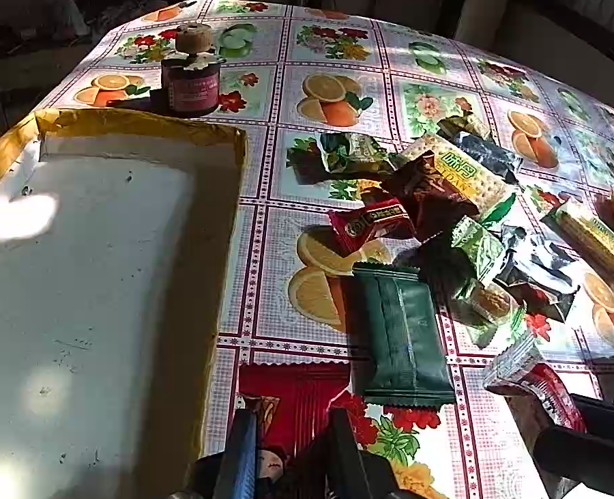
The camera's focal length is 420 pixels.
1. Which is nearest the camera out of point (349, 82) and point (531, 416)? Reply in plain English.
In this photo, of point (349, 82) and point (531, 416), the one closer to the camera is point (531, 416).
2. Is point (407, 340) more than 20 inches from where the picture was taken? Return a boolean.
False
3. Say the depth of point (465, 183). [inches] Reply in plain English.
In this image, the depth of point (465, 183) is roughly 13.1 inches.
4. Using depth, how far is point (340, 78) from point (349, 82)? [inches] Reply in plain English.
The straight-line distance between point (340, 78) and point (349, 82) is 0.4 inches.
